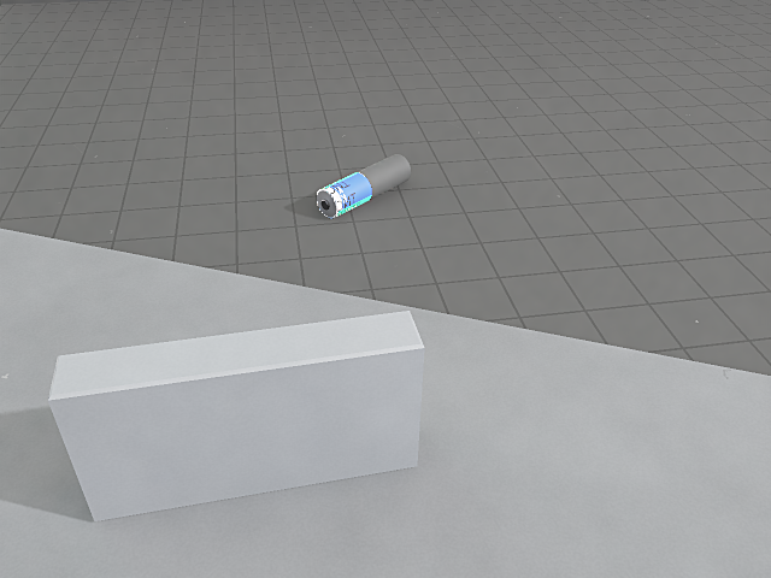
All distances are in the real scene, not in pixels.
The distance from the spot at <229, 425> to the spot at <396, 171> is 187 mm.
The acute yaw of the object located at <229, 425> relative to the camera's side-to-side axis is 13°.
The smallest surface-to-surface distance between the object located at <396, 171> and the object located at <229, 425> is 127 mm.
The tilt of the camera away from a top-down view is 53°.
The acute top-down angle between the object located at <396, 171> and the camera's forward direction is 42°.
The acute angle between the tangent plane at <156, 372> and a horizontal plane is 0°.
